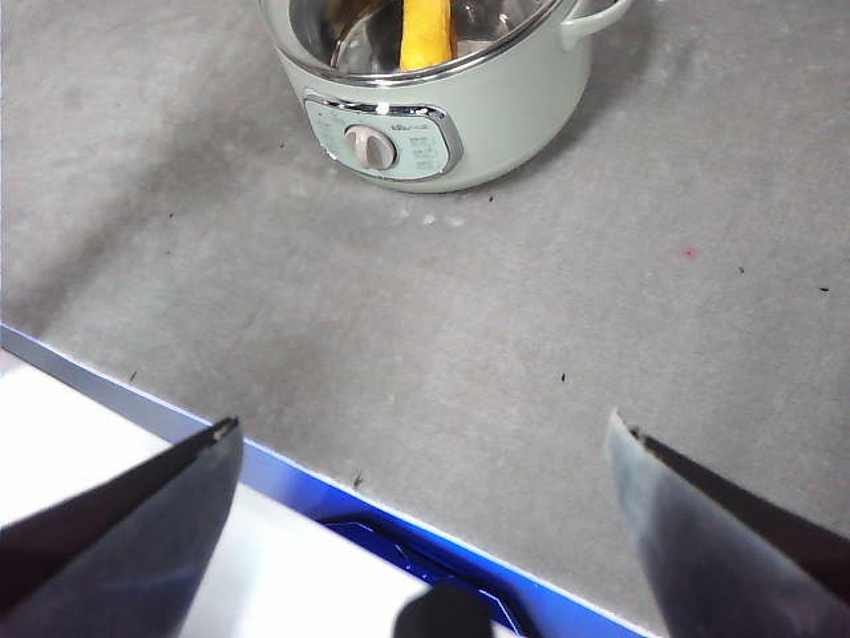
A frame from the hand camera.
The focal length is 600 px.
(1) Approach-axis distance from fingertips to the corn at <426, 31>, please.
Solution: approximately 40.5 cm
